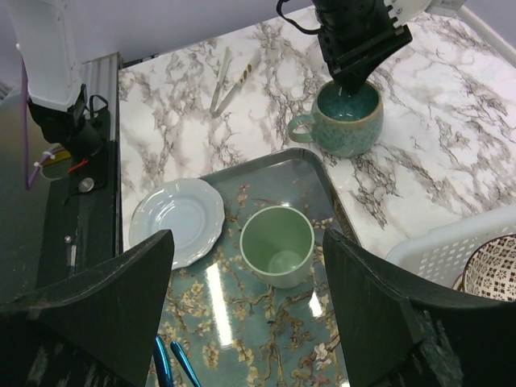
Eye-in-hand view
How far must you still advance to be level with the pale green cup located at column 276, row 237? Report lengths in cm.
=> 13.1cm
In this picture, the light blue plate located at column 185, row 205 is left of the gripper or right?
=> left
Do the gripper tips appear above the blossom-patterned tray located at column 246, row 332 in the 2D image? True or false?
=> true
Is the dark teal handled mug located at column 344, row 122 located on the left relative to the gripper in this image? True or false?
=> false
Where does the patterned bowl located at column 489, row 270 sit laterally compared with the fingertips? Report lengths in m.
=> 0.227m to the right
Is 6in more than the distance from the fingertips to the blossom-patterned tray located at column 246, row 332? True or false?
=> false
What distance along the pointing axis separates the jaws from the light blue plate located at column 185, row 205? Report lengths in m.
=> 0.222m
